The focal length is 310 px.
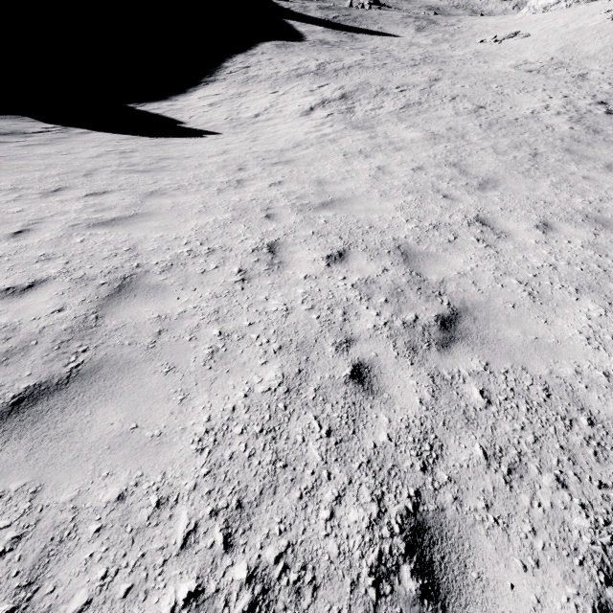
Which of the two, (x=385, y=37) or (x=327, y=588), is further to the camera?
(x=385, y=37)

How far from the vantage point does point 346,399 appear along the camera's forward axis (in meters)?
2.67

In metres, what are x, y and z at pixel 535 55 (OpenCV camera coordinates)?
(21.28, -23.33, 28.44)

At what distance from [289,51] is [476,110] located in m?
26.6

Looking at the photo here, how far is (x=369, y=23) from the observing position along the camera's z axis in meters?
50.6

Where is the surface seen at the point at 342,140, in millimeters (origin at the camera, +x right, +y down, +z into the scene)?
(1414, -6540, 12062)

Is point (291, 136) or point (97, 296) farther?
point (291, 136)

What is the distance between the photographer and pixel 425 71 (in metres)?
23.8

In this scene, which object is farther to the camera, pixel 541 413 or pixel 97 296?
pixel 97 296

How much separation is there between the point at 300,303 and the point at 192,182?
245 inches

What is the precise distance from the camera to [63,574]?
168 cm

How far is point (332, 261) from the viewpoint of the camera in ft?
15.3

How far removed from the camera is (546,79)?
20250mm

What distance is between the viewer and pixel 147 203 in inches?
259

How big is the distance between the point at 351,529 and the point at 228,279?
125 inches

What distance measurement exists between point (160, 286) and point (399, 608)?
12.6 ft

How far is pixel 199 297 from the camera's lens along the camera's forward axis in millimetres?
3832

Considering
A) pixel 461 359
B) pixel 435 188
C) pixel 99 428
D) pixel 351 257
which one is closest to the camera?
pixel 99 428

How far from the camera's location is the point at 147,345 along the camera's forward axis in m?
3.11

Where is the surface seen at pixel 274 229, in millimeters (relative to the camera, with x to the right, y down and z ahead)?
(-584, -1404, 5582)

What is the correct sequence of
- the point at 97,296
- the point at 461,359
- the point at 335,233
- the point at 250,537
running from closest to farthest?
the point at 250,537 < the point at 461,359 < the point at 97,296 < the point at 335,233

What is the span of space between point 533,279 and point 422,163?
6.30 metres

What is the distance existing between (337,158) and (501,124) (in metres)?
7.88
